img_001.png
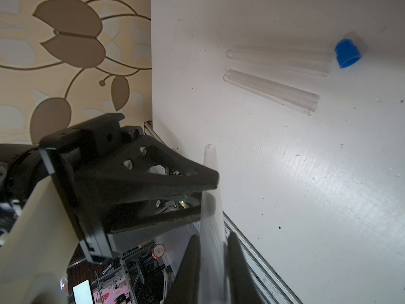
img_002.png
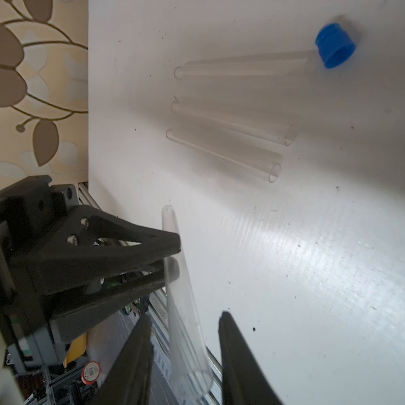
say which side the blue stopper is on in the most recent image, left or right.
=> Right.
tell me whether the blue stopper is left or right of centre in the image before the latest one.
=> Right.
